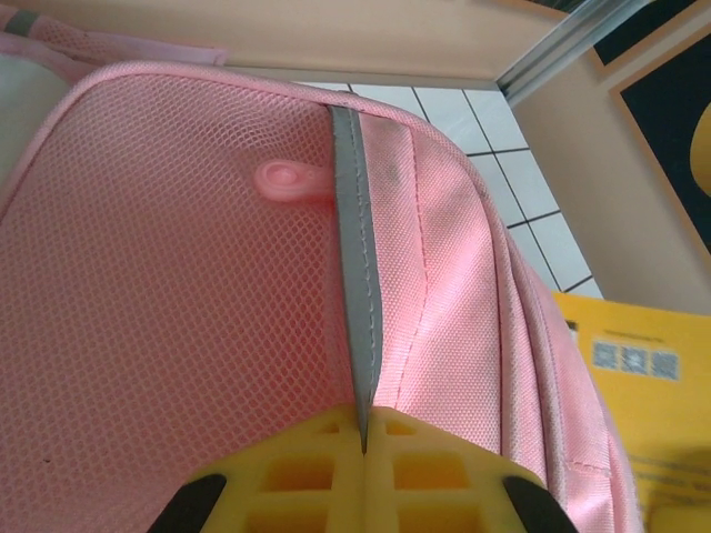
> distance from camera to the grey strip located at (358, 255)? Answer in millimetres. Return JSON.
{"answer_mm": 114}
> the depth at the point at (353, 231)? Answer in millimetres. Return JSON.
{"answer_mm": 118}
> Distance of the grey strip located at (358, 255) relative to the point at (596, 142)? Answer in millimetres. Return JSON.
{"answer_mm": 660}
